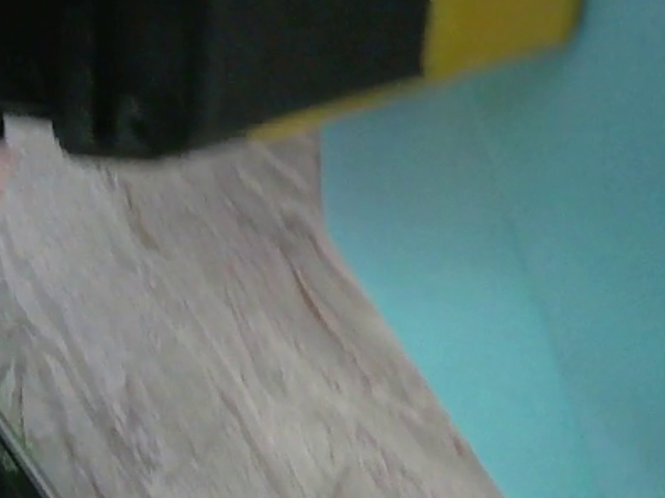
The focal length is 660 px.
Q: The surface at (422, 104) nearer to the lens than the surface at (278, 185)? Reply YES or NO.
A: YES
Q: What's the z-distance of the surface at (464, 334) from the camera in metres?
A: 0.143 metres
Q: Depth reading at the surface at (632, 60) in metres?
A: 0.114 metres
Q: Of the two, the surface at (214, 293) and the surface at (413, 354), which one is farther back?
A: the surface at (214, 293)
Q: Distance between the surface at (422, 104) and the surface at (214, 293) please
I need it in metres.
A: 0.101 metres
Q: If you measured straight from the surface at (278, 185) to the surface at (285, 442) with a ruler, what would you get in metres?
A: 0.076 metres
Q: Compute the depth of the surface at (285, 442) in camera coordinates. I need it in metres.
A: 0.194 metres
